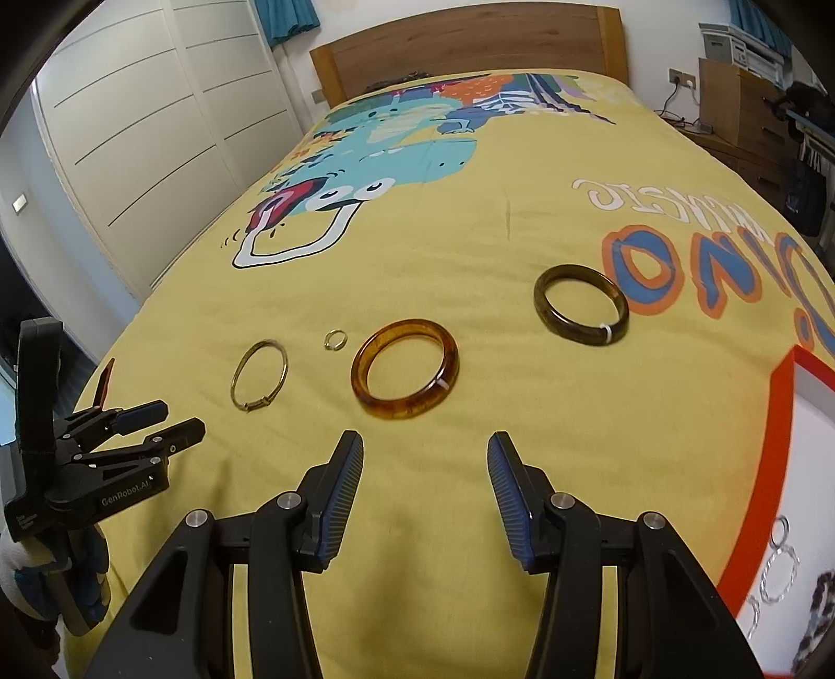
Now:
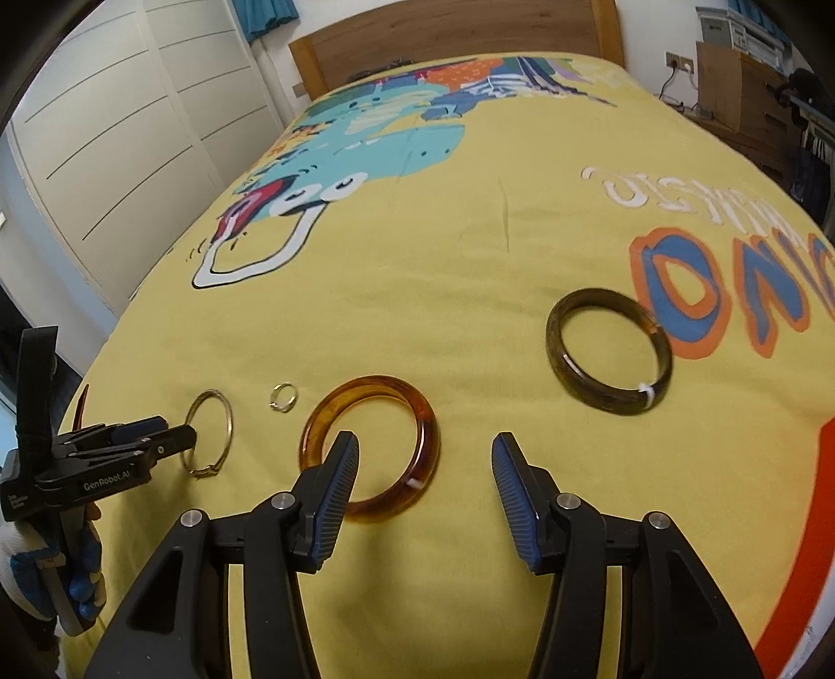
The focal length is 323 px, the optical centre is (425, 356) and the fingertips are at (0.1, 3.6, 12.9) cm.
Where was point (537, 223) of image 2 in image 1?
[532, 220]
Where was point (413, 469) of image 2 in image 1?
[439, 376]
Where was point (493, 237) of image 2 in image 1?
[498, 229]
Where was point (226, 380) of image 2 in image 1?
[279, 332]
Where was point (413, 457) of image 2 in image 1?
[440, 368]
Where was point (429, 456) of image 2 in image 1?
[452, 367]
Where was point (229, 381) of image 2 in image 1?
[283, 332]
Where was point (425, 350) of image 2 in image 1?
[447, 303]
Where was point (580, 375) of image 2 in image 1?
[558, 318]
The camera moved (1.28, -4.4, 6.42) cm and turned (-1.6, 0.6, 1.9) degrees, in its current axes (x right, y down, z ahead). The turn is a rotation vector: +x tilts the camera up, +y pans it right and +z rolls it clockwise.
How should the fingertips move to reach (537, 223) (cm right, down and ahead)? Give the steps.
In image 1: (532, 220)
Lens distortion: too large to triangulate
Depth by eye ≈ 22.2 cm
Right of the camera ≈ 8.6 cm
Down from the camera ≈ -10.2 cm
Offset = (right, down, depth) − fingertips = (8.6, -10.2, 22.2) − (0.1, 3.6, 12.9) = (8.5, -13.8, 9.3) cm
Between the fingers? no
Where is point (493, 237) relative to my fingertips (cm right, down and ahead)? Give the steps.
In image 1: (498, 229)
Lens distortion: too large to triangulate
Depth by eye ≈ 22.1 cm
Right of the camera ≈ 5.0 cm
Down from the camera ≈ -8.7 cm
Offset = (right, down, depth) − fingertips = (5.0, -8.7, 22.1) − (0.1, 3.6, 12.9) = (4.9, -12.3, 9.2) cm
Between the fingers? no
